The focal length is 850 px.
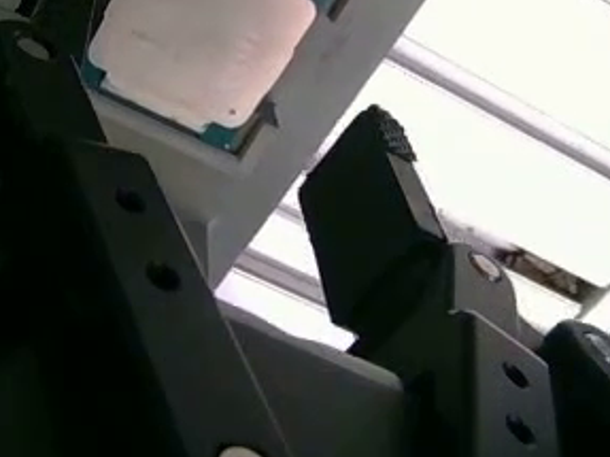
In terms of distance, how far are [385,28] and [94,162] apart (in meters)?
0.14

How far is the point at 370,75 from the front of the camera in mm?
217

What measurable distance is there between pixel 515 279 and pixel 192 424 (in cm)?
21.9

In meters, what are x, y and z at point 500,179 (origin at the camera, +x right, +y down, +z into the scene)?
(0.054, -0.015, 0.251)

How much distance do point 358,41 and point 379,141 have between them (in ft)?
0.22

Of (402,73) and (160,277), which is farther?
(402,73)

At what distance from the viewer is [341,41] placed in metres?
0.21

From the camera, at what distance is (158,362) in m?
0.07

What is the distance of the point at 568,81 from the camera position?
23.4 centimetres

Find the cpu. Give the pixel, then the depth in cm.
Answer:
(196, 39), 18.9 cm

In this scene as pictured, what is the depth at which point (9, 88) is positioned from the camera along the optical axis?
0.315 feet

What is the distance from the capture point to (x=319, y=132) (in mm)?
226

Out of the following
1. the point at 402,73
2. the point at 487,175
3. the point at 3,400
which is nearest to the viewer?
the point at 3,400

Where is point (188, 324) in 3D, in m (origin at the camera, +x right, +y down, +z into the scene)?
(-0.011, 0.008, 0.077)

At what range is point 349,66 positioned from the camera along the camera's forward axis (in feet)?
0.70

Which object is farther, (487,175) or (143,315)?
(487,175)

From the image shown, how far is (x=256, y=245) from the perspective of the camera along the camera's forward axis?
0.26 meters

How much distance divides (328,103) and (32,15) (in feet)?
0.36
